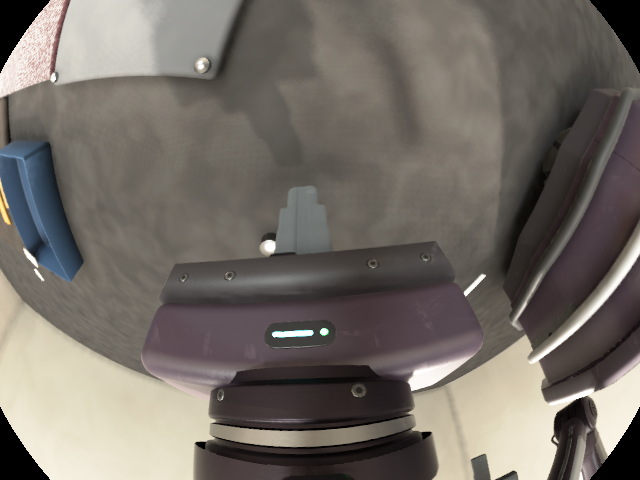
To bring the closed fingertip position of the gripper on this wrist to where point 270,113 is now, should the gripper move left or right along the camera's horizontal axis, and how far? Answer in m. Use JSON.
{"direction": "left", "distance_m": 0.025}

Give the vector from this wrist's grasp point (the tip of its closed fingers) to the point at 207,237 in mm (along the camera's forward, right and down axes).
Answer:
(50, -108, 29)

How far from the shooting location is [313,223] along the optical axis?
11.5 cm

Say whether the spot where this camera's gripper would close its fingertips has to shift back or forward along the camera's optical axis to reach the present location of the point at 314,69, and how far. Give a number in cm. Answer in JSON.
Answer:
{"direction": "back", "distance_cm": 3.8}

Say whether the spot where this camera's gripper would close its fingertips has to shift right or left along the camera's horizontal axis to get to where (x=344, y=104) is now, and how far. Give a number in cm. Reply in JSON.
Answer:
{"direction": "right", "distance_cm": 3.0}

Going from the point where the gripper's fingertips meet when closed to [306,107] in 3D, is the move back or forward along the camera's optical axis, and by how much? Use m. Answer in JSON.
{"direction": "back", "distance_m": 0.019}

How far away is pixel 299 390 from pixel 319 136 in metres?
0.164

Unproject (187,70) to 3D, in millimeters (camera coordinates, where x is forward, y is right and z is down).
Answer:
(99, -93, -119)

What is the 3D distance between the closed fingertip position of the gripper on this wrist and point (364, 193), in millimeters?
62

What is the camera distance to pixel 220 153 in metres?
0.157

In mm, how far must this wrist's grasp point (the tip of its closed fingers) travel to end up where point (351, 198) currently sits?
54

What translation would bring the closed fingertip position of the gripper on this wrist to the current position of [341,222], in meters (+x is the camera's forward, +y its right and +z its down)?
(0.051, 0.033, 0.014)

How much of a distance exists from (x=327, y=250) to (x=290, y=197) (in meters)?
0.059

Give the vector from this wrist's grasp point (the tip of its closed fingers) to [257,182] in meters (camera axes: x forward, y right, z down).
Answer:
(0.017, -0.042, -0.018)

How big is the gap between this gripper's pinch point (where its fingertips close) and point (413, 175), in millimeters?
105

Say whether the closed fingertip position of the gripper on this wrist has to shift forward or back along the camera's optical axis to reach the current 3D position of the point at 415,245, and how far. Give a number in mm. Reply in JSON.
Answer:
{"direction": "back", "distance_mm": 82}

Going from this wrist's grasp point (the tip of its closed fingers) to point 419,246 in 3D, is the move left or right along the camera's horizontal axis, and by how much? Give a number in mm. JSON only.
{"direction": "right", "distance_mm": 50}

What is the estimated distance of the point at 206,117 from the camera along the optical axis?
0.447 feet

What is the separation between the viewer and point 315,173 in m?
0.177

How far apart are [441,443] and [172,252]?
183.8cm
